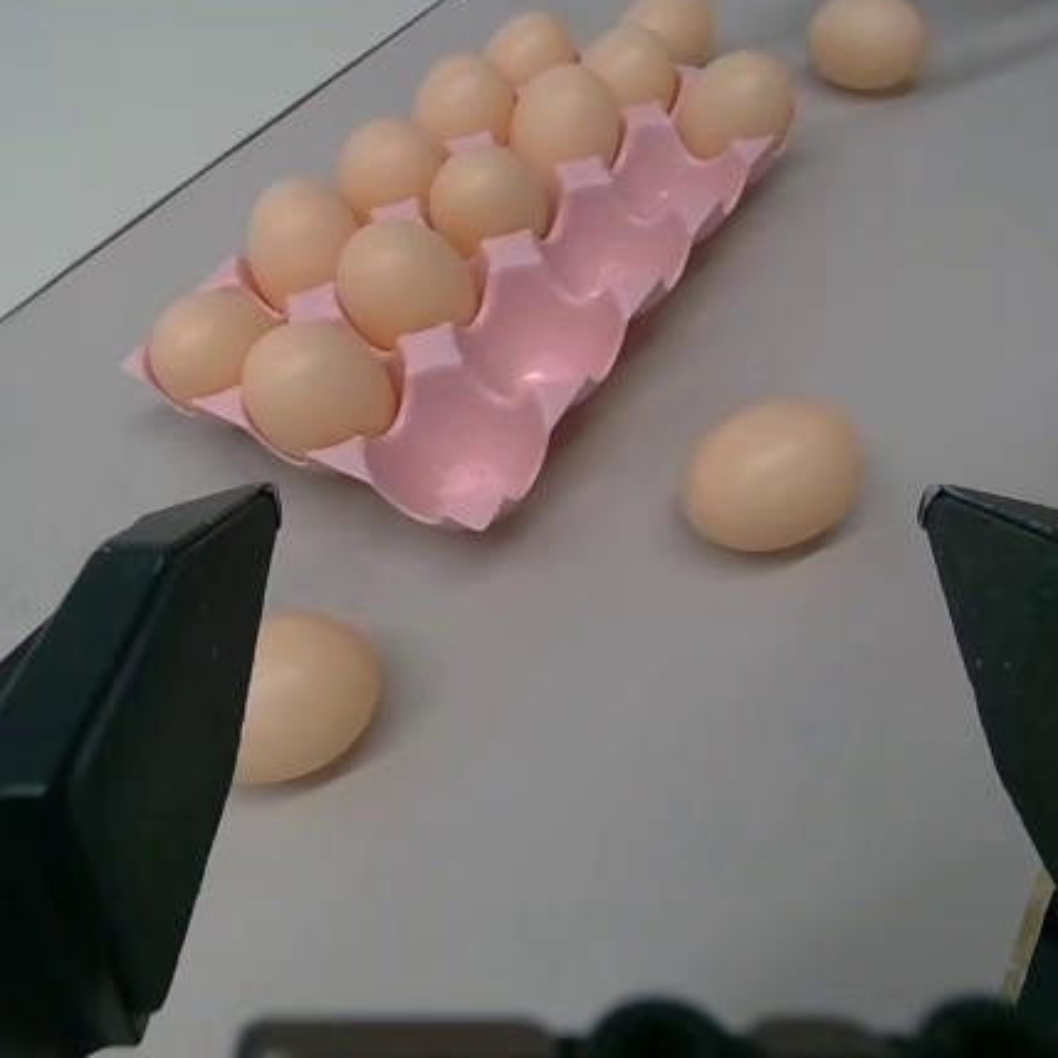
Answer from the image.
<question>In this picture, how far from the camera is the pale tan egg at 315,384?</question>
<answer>10.3 in</answer>
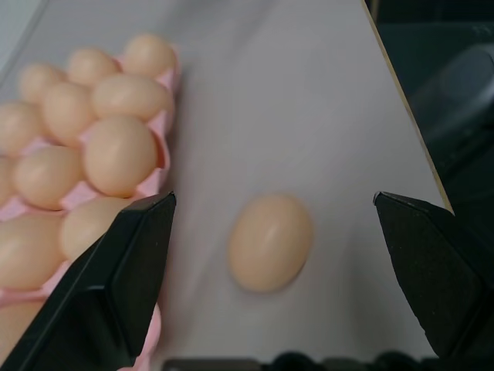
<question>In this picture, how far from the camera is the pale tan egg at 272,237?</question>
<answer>5.0 in</answer>
